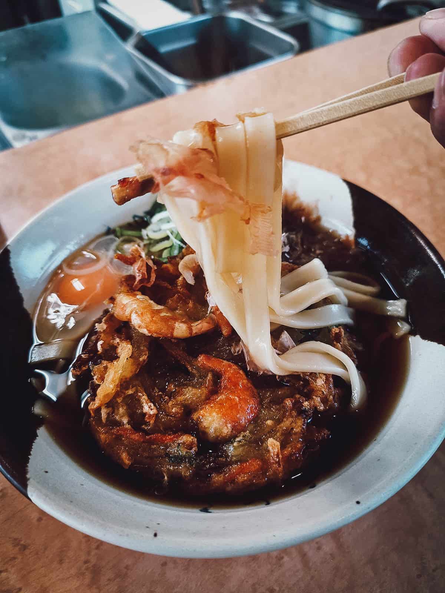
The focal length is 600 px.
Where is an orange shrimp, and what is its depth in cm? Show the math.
Pixel: (157, 316)
Edge pixels: (112, 303), (209, 330)
Apparent size = sqrt((209 - 112)^2 + (330 - 303)^2) = 101 px
Real size ≈ 4.5 cm
Distance = focal length * real size / apparent size = 600 * 4.5 / 101 = 26.7 cm
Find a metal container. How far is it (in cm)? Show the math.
Pixel: (208, 50)
Edge pixels: (137, 57), (293, 39)
Apparent size = sqrt((293 - 137)^2 + (57 - 39)^2) = 157 px
Real size ≈ 16.6 cm
Distance = focal length * real size / apparent size = 600 * 16.6 / 157 = 63.4 cm
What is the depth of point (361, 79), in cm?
50.4
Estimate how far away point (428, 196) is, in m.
0.39
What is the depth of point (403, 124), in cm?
45.7
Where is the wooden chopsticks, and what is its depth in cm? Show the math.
Pixel: (357, 103)
Edge pixels: (276, 129), (438, 77)
Apparent size = sqrt((438 - 276)^2 + (129 - 77)^2) = 170 px
Real size ≈ 6.2 cm
Distance = focal length * real size / apparent size = 600 * 6.2 / 170 = 21.9 cm
